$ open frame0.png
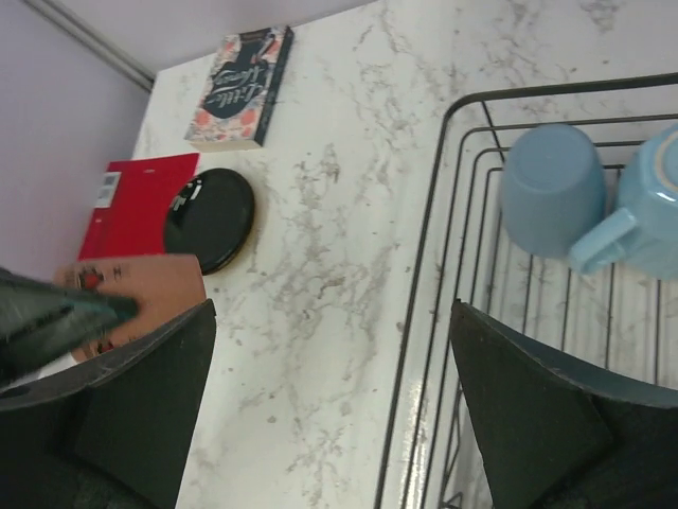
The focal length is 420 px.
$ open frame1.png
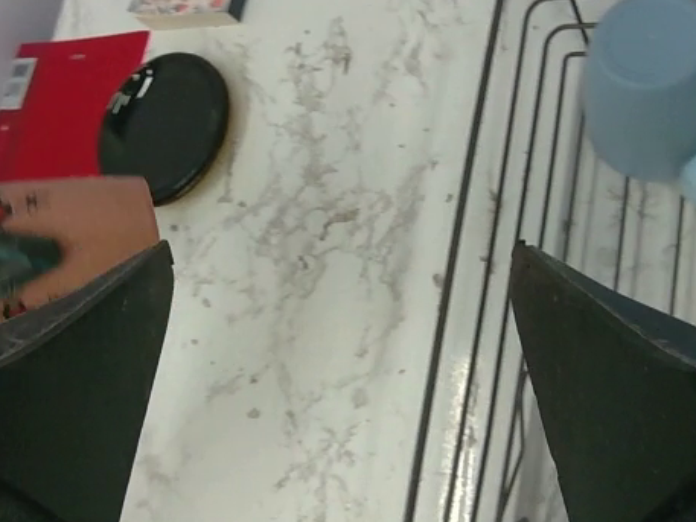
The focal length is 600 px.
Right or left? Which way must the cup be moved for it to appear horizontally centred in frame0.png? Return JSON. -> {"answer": "left"}
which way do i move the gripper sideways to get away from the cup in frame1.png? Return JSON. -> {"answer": "left"}
